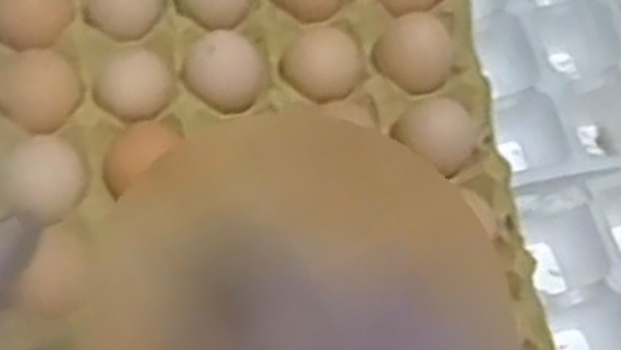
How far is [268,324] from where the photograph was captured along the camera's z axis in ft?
1.585

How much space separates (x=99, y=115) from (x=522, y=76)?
28.5 centimetres

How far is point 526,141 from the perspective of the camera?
659 millimetres

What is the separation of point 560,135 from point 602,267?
0.275ft

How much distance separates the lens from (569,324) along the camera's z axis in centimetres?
60.9

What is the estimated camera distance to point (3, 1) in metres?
0.523

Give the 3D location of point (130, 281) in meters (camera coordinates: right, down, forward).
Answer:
(-0.085, 0.050, 0.468)

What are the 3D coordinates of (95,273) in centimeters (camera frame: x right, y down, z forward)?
(-10.1, 4.6, 46.3)

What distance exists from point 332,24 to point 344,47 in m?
0.020

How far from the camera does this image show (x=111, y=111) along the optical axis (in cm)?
49.4

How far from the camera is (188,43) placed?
52.7 centimetres

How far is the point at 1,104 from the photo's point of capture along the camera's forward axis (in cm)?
49.3

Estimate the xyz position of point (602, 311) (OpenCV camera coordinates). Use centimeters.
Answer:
(16.4, 7.7, 57.2)

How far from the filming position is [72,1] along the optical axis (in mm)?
531

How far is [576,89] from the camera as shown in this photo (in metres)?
0.653

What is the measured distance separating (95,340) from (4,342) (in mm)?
43
